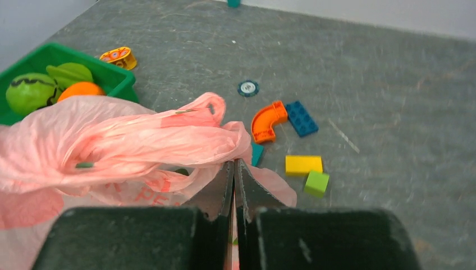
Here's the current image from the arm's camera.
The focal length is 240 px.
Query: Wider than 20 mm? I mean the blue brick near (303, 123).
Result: Yes
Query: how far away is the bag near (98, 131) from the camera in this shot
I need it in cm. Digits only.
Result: 16.1
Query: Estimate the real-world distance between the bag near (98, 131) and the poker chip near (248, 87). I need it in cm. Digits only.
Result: 31.8
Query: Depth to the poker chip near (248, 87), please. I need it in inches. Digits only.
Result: 17.5
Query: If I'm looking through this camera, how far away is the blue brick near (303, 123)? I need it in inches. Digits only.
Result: 15.0
